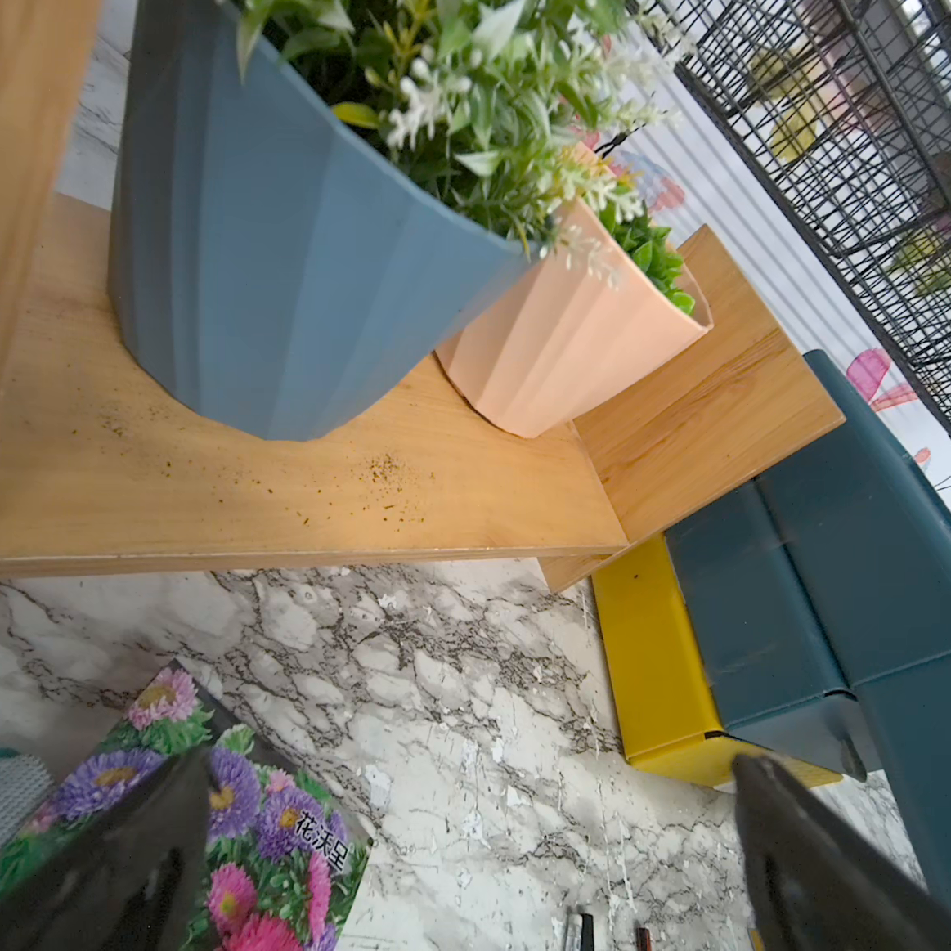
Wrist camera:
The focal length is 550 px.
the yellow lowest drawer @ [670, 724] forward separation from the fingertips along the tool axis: 185 mm
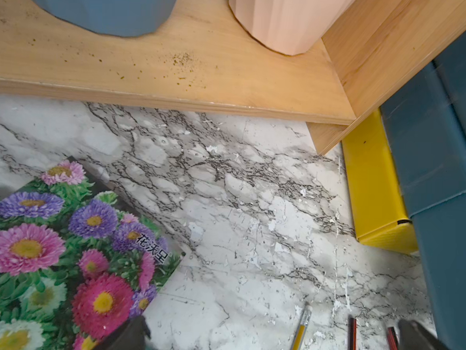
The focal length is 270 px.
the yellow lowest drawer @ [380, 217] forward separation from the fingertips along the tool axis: 185 mm
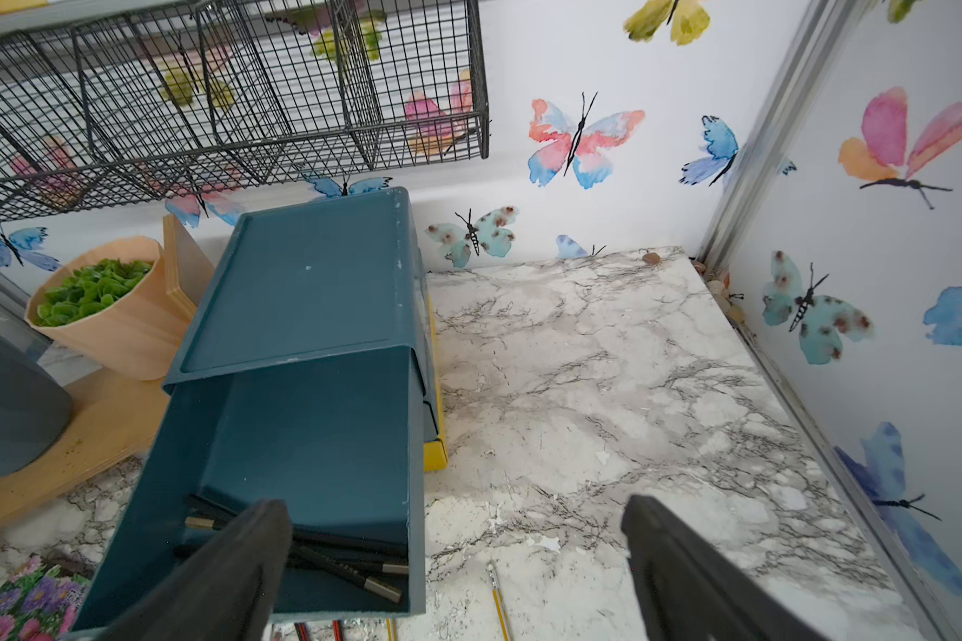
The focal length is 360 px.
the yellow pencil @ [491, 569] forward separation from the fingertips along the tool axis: 151 mm
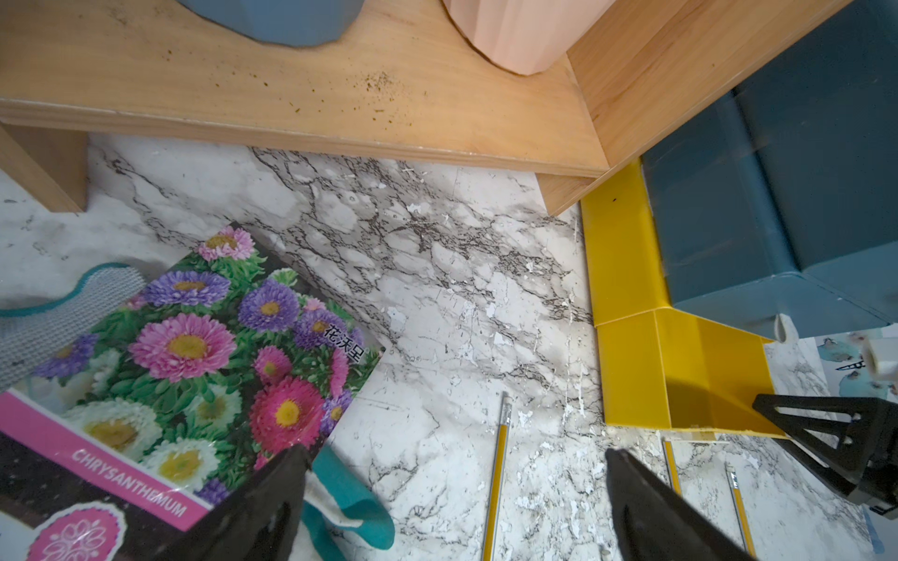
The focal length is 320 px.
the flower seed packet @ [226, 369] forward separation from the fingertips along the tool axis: 58 mm
